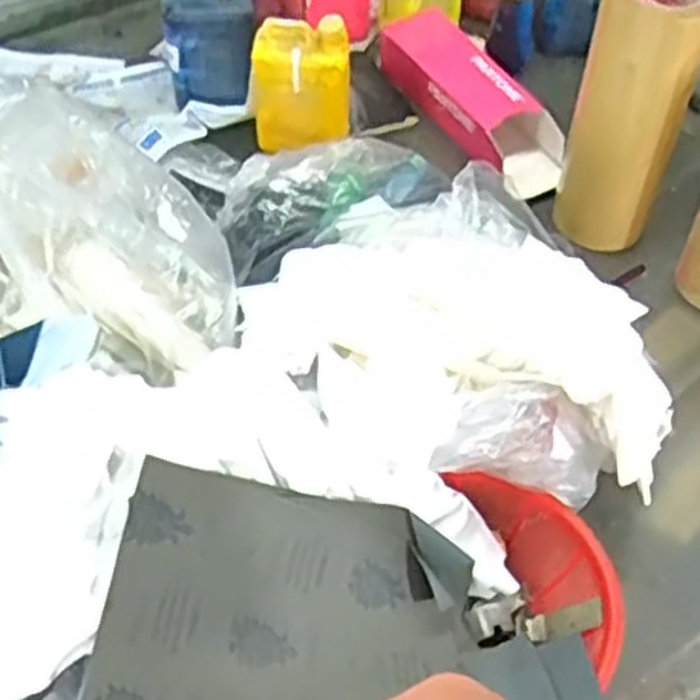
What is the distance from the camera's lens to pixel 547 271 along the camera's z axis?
34.40 inches

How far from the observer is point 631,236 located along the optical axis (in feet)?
3.73

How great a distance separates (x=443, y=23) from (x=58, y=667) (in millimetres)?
938

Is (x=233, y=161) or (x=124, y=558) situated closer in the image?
(x=124, y=558)

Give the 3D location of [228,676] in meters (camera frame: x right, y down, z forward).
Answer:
(-0.086, 0.229, 0.649)

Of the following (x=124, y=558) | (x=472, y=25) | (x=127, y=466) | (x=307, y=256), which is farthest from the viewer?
(x=472, y=25)

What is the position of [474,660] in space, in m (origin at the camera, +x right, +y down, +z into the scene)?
(0.099, 0.250, 0.733)

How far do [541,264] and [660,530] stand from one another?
27.6 centimetres

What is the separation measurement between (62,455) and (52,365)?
100mm

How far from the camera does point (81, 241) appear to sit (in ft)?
2.99

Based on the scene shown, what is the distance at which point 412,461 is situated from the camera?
0.74 metres

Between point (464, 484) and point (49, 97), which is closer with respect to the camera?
point (464, 484)

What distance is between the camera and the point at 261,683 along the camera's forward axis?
2.152 ft

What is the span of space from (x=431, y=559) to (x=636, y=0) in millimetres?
575

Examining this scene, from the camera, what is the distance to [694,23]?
0.90 m

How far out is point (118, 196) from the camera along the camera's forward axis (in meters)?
0.95

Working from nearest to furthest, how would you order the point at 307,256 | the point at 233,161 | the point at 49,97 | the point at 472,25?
the point at 307,256 < the point at 49,97 < the point at 233,161 < the point at 472,25

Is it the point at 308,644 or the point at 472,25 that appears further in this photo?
the point at 472,25

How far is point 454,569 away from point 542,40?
34.39 inches

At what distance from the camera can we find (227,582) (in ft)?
2.24

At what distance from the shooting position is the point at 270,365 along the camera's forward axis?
0.81m

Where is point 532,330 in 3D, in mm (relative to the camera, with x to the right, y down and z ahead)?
(159, -16, 827)

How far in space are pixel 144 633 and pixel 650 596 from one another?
18.28 inches
